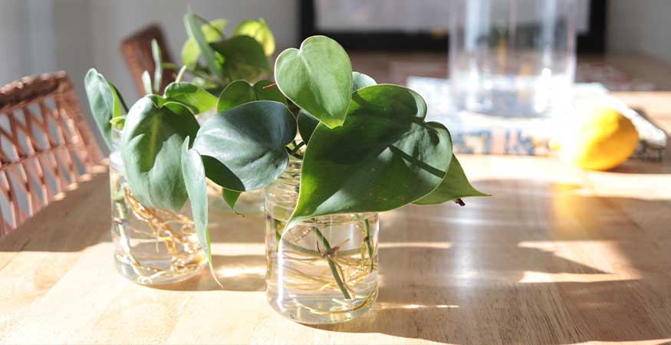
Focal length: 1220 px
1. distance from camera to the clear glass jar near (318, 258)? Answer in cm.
80.7
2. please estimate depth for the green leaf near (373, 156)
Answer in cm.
73.3
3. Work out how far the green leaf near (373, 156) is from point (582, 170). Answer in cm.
55.6
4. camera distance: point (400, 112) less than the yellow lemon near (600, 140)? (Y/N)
Y
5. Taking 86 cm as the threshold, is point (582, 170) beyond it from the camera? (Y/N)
Y
